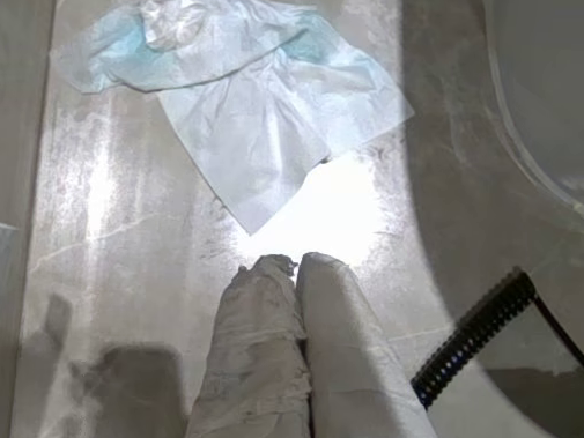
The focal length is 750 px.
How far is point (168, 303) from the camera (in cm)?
59.5
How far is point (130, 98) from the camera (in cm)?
59.1
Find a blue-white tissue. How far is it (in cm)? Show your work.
Pixel: (279, 97)
Endpoints: (183, 141), (296, 6)
Span in pixels = sqrt((296 - 183)^2 + (141 - 6)^2) = 176 px
Real span ≈ 13.7 cm
Depth = focal length * real span / span in pixels = 750 * 13.7 / 176 = 58.4 cm
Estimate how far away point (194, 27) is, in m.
0.570
